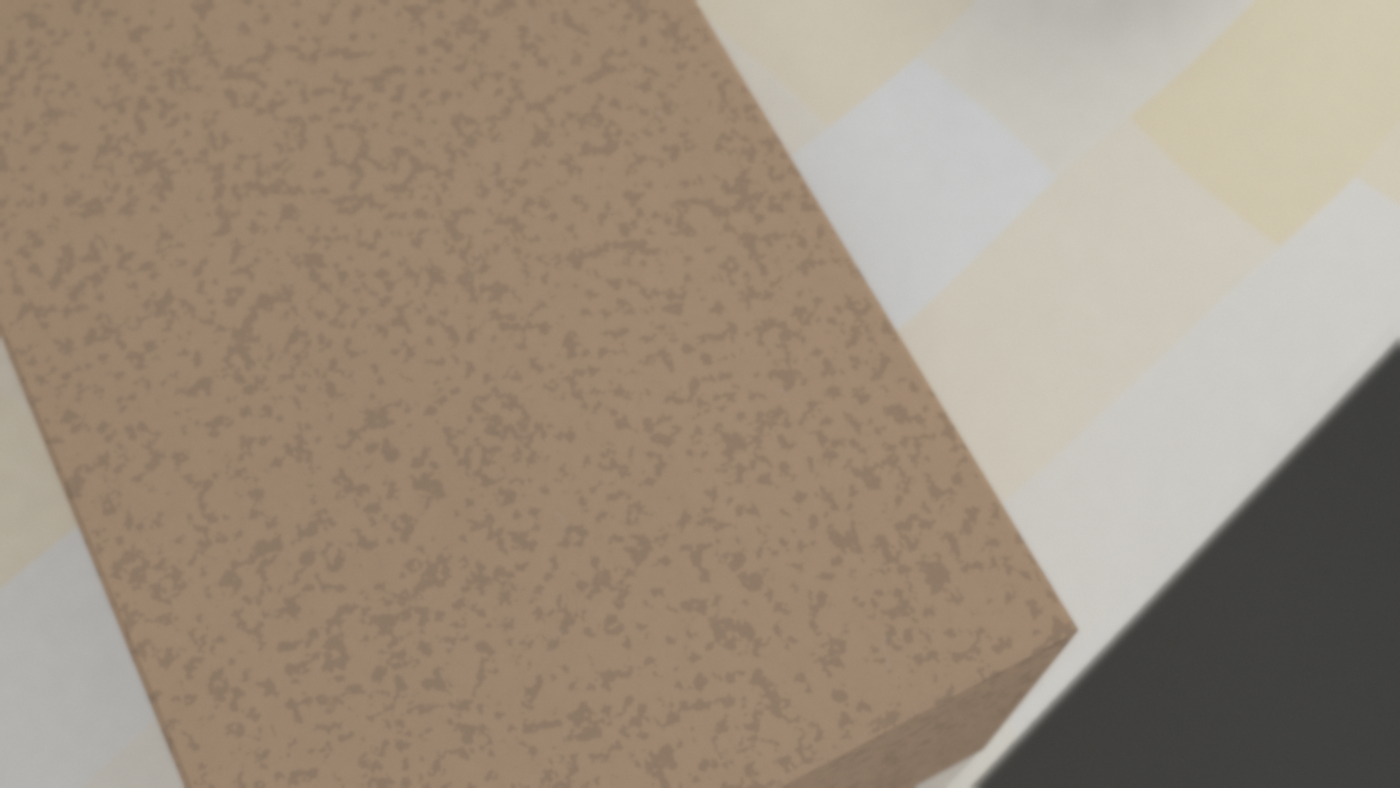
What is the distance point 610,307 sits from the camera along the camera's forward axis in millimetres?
191

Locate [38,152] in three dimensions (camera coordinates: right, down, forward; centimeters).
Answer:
(-7.2, -2.6, 19.7)

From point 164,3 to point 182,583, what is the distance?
69 millimetres

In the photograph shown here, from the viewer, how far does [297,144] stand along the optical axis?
198 mm

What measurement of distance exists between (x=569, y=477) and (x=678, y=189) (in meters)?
0.035

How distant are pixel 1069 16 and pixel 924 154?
1.34 inches

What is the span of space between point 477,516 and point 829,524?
35mm

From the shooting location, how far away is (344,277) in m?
0.192

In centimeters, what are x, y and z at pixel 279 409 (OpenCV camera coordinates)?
(-4.3, 0.2, 18.6)

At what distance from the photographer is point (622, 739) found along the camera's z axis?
0.570ft

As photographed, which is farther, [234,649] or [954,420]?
[954,420]

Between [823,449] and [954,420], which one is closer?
[823,449]

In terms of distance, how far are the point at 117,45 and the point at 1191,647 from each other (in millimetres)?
768

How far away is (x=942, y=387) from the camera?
0.257 m

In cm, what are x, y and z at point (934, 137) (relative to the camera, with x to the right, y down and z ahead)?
(3.5, -3.9, 27.2)

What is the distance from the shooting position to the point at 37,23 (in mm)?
203

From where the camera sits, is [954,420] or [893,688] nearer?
[893,688]

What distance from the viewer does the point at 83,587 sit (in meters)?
0.245

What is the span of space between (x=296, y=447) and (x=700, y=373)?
42 millimetres

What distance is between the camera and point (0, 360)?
0.258 metres

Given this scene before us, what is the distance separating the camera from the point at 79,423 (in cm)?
18.5
